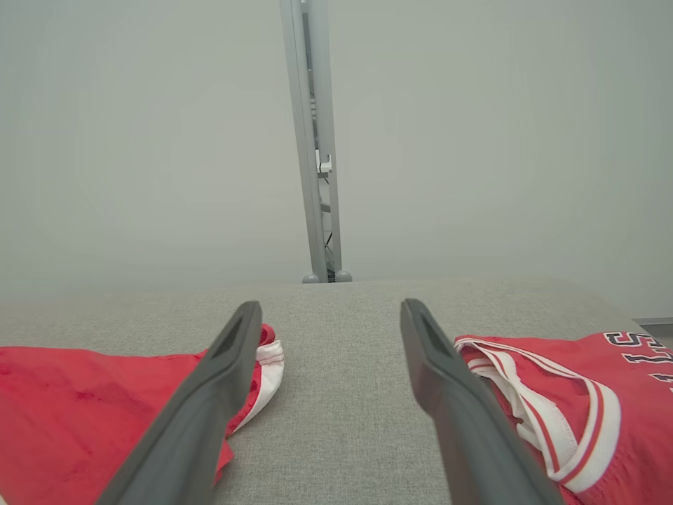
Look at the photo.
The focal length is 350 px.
How far from the camera would you say the surface at <12, 160> is in cm?
69.4 centimetres
How far is the surface at <215, 189> from the surface at <84, 133> in cm?
27.9 centimetres
distance from camera to the surface at <15, 259> in cm?
78.8 centimetres
The surface at <247, 354> — depth in cm?
8.6 centimetres
